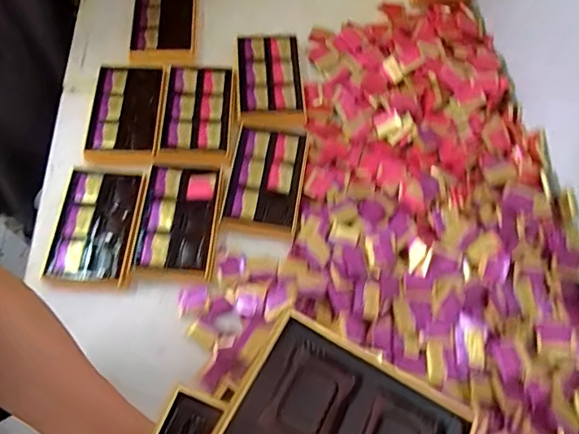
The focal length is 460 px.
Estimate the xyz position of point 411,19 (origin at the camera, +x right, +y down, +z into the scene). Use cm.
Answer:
(22.3, -36.0, 84.8)

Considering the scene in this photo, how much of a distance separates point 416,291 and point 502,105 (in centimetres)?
34.6

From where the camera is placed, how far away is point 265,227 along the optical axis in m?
0.635

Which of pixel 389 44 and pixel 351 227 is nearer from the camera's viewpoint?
pixel 351 227

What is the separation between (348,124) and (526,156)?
10.30 inches

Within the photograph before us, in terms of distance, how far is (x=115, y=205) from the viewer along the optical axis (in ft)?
2.117

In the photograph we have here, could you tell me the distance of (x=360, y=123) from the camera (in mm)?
747

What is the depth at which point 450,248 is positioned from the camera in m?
0.602

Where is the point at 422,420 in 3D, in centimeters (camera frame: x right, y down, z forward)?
(6.2, 9.4, 21.5)

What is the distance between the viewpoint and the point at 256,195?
65.5cm

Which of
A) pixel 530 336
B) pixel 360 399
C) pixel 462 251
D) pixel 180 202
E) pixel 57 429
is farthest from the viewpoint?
pixel 180 202

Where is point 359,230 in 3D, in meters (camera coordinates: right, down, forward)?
(0.097, 0.019, 0.644)

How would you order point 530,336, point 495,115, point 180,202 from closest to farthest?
point 530,336 < point 180,202 < point 495,115

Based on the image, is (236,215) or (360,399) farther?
(236,215)

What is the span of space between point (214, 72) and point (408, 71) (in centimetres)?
32.1

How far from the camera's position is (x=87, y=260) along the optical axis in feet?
2.056

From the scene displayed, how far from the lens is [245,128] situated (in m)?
0.702

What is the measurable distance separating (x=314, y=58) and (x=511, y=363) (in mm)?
567

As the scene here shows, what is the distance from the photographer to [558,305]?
0.547 metres

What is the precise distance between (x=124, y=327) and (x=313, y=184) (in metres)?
0.325

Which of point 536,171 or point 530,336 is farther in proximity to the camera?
point 536,171

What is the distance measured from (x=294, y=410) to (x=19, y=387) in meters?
0.274

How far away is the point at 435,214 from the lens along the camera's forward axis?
2.071 ft
